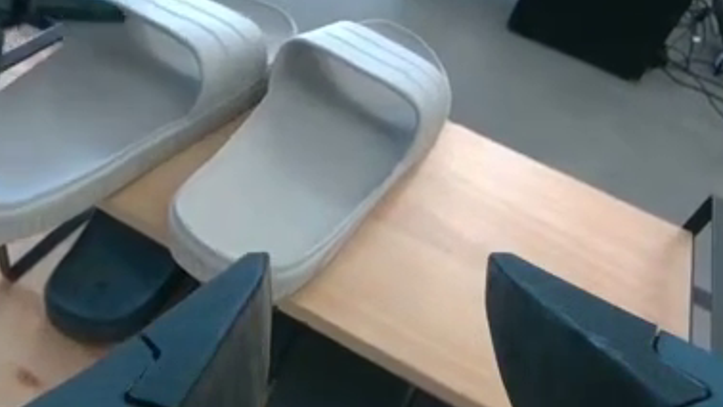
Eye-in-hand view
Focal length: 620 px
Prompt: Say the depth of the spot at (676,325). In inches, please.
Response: 14.2 inches

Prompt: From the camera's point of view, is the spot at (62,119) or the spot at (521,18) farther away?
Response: the spot at (521,18)

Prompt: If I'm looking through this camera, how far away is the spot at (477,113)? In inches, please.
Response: 87.2 inches

